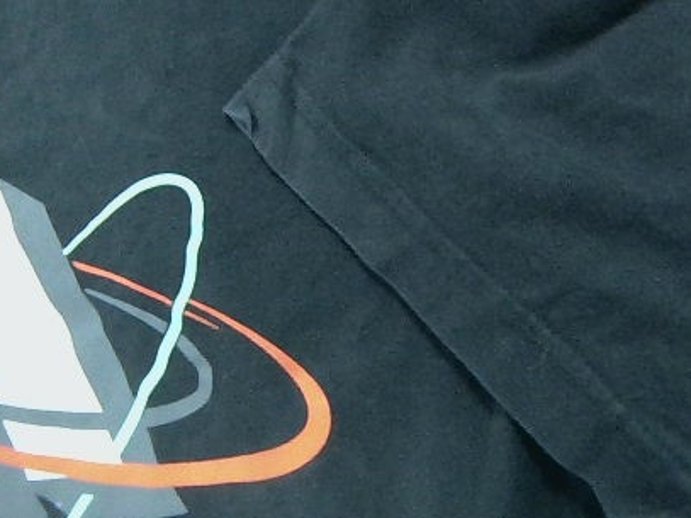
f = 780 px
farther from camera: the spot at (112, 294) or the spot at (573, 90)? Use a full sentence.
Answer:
Measured from the camera, the farther of the spot at (112, 294) and the spot at (573, 90) is the spot at (112, 294).
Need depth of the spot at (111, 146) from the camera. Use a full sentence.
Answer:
From the lens, the spot at (111, 146) is about 262 millimeters away.
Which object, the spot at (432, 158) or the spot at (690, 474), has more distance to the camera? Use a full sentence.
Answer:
Between the spot at (432, 158) and the spot at (690, 474), the greater distance from the camera belongs to the spot at (432, 158).
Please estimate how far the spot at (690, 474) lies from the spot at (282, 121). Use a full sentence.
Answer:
A string stretched from the spot at (690, 474) to the spot at (282, 121) would measure 149 millimeters.
